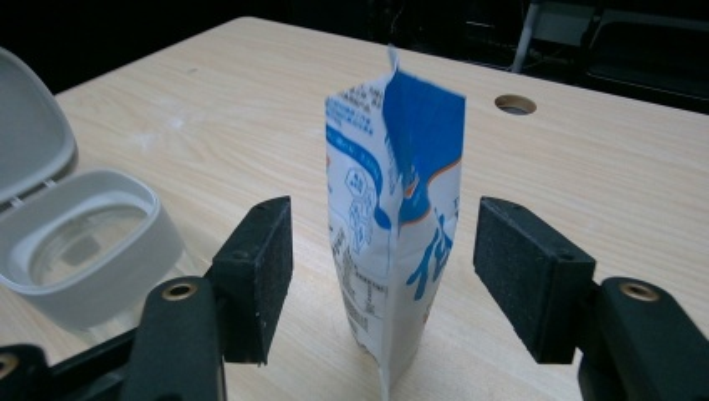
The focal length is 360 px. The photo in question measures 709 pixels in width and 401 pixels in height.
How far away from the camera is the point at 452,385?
0.219 metres

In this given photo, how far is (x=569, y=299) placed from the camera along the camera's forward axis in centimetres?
7.3

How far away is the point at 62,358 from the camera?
0.783 ft

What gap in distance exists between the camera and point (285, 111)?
0.449m

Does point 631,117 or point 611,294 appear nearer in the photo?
point 611,294

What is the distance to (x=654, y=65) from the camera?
0.957 m

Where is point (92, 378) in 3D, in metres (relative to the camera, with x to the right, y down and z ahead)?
(-0.045, 0.031, 0.062)

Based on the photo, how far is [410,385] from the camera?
0.220 meters

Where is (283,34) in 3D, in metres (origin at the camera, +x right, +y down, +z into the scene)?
(-0.122, -0.287, 0.627)

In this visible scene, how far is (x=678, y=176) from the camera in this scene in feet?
1.138

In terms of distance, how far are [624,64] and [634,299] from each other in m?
1.191

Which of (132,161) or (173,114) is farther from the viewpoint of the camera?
(173,114)

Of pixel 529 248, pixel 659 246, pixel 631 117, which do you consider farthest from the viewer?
pixel 631 117

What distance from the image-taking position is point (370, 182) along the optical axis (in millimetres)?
125

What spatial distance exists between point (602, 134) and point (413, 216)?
0.380 m

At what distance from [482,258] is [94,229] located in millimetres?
233

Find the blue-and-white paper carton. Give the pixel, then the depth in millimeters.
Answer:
(393, 226), 125 millimeters

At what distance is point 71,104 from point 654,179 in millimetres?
684
